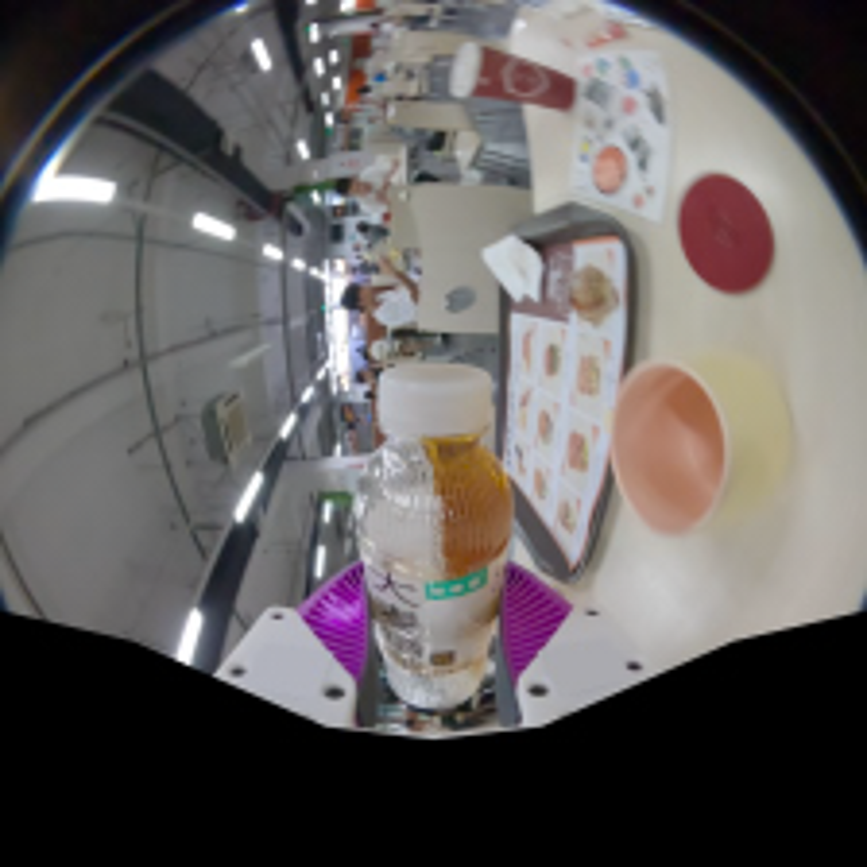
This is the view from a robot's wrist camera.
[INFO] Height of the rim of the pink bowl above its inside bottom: 7.9 cm
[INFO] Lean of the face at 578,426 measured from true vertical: 89 degrees
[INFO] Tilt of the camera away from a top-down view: 81 degrees
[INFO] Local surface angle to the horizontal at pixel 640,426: 89 degrees
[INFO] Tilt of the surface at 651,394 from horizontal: 87 degrees
